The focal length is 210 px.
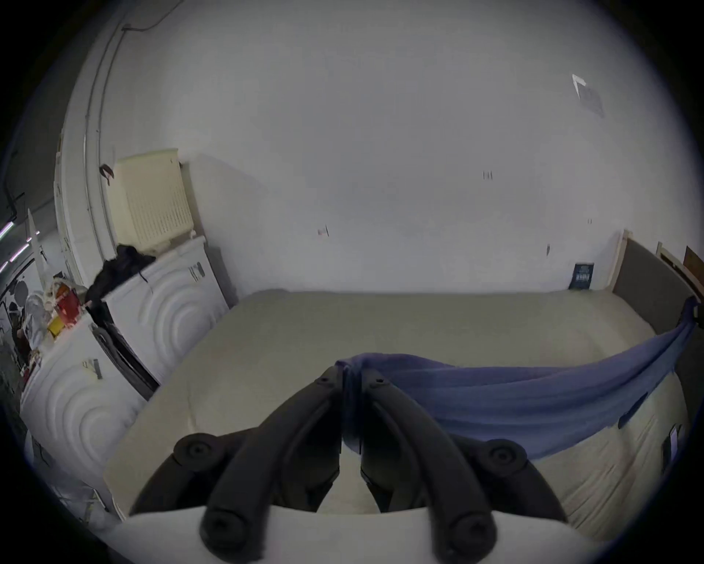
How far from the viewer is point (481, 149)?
536 millimetres

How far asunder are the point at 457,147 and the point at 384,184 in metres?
0.30

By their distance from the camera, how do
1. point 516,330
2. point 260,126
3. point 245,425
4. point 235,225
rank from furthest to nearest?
point 235,225 → point 260,126 → point 516,330 → point 245,425

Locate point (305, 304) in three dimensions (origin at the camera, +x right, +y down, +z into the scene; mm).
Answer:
(-192, 91, 842)

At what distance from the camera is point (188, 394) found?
44.8cm

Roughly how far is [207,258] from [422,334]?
3.318ft

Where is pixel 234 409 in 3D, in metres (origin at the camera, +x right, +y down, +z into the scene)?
(-0.306, 0.330, 0.419)

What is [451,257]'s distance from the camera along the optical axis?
758 millimetres

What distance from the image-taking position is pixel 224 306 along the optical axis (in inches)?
38.55

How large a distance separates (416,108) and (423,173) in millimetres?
243

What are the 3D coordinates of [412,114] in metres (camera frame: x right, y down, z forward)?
(0.202, -0.571, 0.532)

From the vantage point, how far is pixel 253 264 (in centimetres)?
97.7

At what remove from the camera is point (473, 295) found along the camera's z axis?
74.6 cm

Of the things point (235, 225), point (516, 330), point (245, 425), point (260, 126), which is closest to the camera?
point (245, 425)

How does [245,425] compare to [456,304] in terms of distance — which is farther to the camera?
[456,304]

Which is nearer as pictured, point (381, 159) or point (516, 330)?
point (516, 330)

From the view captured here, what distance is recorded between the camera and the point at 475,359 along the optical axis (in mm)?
481

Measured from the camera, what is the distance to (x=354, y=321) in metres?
0.71

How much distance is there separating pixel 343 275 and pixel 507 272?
2.366ft

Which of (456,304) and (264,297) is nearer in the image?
(456,304)

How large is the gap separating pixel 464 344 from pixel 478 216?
46.6 centimetres

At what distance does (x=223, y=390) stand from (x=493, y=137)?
1.20m

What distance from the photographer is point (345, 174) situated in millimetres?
690
